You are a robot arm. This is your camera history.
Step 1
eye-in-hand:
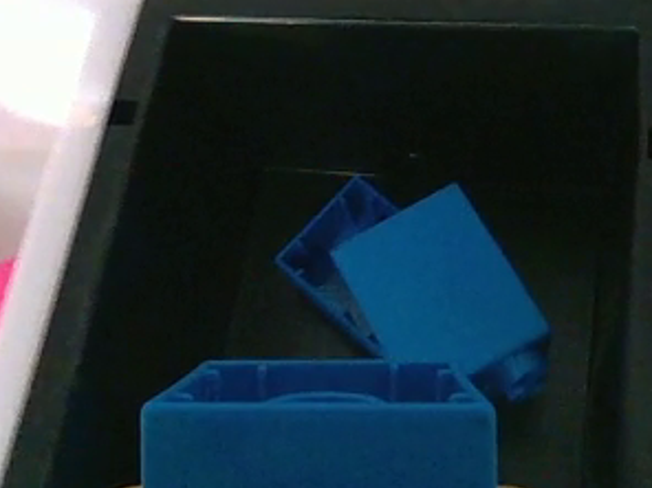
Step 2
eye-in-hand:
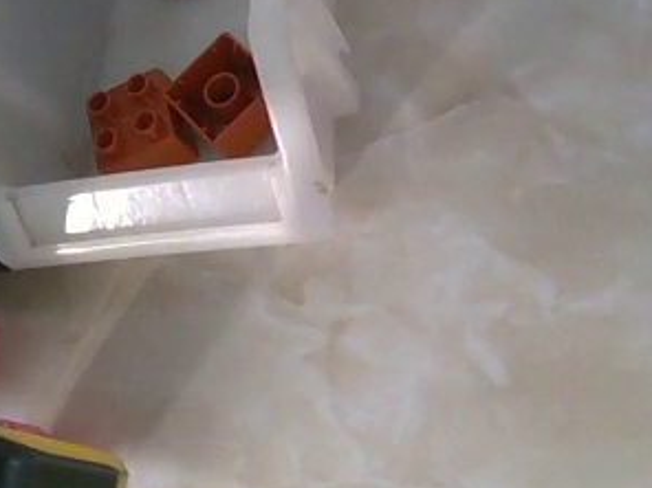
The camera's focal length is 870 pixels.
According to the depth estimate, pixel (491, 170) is 278mm from the camera.
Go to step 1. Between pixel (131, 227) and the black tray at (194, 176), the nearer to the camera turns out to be pixel (131, 227).
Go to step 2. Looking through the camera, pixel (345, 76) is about 270mm away.
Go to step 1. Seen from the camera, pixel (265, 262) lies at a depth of 250mm.
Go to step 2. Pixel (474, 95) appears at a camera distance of 289mm.
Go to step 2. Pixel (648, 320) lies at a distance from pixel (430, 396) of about 66mm.
